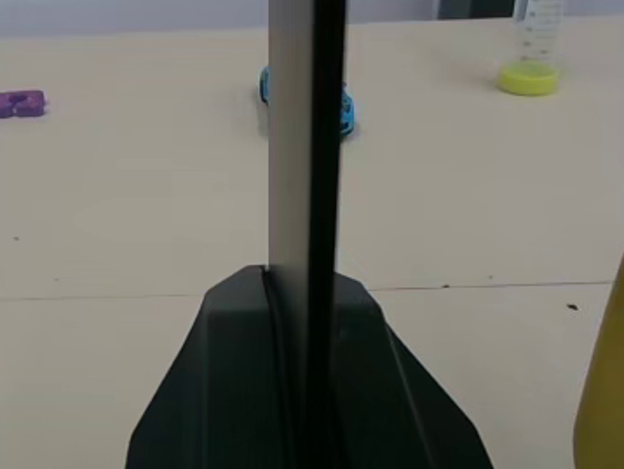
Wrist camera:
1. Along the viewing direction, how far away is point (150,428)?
6.7 cm from the camera.
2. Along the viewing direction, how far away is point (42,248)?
29.2 cm from the camera.
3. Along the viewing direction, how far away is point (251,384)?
7.0 cm from the camera.
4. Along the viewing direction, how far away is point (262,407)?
6.8 cm from the camera.
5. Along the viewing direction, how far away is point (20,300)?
25.9 cm from the camera.
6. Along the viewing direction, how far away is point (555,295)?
27.0 cm from the camera.
